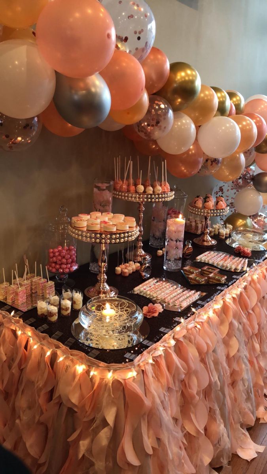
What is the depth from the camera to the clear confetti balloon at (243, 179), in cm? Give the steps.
Edges: (254, 167), (233, 188)
Actual span across the view ≈ 25.0 cm
Apparent span = √((254 - 233)² + (188 - 167)²) = 30 px
Focal length ≈ 370 px
Distance from the camera = focal length · actual span / apparent span = 370 · 25.0 / 30 = 308.3 cm
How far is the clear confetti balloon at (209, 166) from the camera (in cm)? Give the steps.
Edges: (209, 156), (202, 175)
Actual span across the view ≈ 12.4 cm
Apparent span = √((209 - 202)² + (175 - 156)²) = 20 px
Distance from the camera = focal length · actual span / apparent span = 370 · 12.4 / 20 = 229.4 cm
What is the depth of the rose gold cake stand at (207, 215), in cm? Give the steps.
Edges: (204, 208), (204, 248)
Actual span across the view ≈ 27.4 cm
Apparent span = 248 - 208 = 40 px
Distance from the camera = focal length · actual span / apparent span = 370 · 27.4 / 40 = 253.4 cm
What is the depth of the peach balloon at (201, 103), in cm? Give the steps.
Edges: (214, 91), (192, 121)
Actual span across the view ≈ 19.9 cm
Apparent span = √((214 - 192)² + (121 - 91)²) = 37 px
Distance from the camera = focal length · actual span / apparent span = 370 · 19.9 / 37 = 199.0 cm
